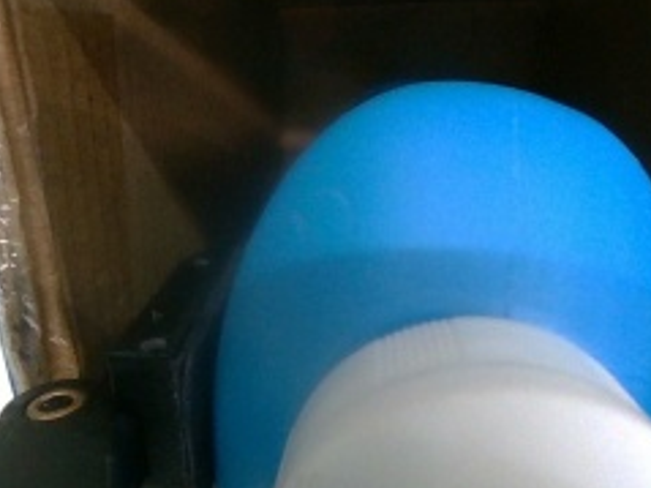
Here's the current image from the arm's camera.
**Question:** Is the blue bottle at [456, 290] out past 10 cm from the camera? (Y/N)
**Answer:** N

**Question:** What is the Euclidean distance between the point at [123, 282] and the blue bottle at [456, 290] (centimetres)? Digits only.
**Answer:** 4.3

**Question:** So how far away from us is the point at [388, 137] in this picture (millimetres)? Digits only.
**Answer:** 63

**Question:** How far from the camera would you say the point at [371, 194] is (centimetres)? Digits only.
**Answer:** 6.2

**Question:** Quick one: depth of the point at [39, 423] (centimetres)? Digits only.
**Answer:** 6.0

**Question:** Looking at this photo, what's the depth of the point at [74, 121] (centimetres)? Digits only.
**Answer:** 6.7

